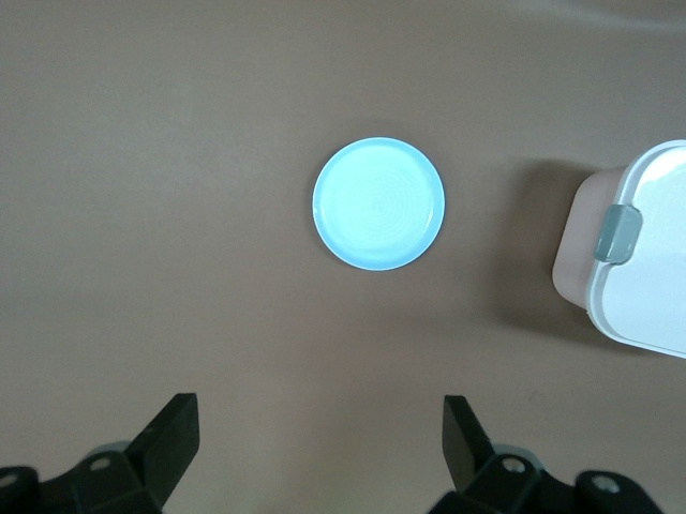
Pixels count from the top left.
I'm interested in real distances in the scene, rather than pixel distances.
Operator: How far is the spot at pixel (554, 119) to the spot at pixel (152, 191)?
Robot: 58.8 cm
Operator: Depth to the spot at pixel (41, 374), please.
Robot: 62.6 cm
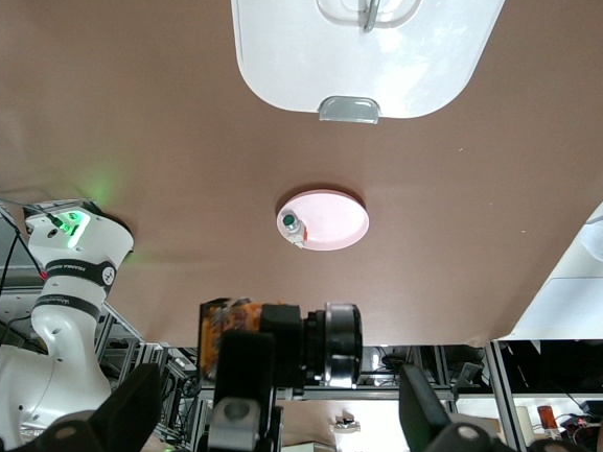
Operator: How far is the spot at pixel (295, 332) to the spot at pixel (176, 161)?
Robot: 58.1 cm
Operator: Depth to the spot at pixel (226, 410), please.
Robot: 18.0 cm
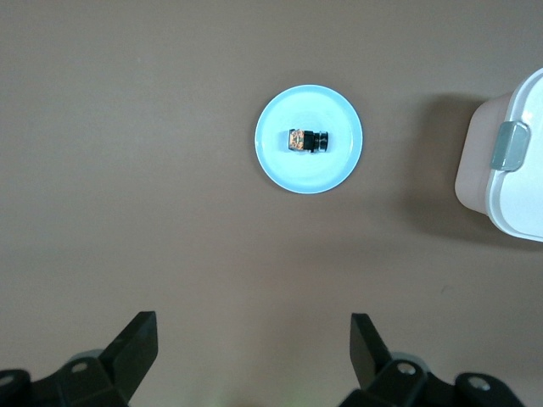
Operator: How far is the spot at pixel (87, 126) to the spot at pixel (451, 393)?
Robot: 64.9 cm
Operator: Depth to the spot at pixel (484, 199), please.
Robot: 48.0 cm
